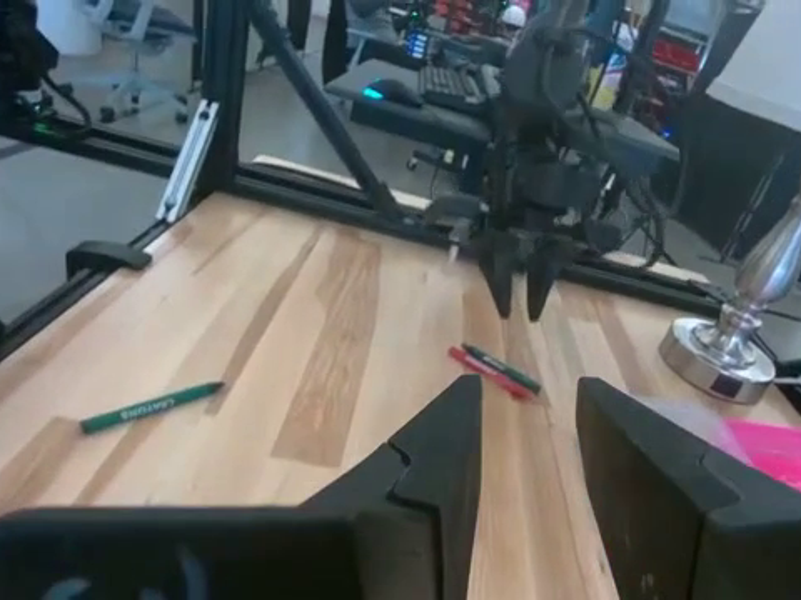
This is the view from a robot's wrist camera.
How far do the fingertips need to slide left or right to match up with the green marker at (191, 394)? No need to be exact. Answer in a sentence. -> The lateral move that lines the hand up with the green marker at (191, 394) is 212 millimetres to the left.
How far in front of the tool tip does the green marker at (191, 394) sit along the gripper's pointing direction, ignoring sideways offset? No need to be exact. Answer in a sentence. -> For the fingertips to be even with the green marker at (191, 394), the arm must advance 233 millimetres.
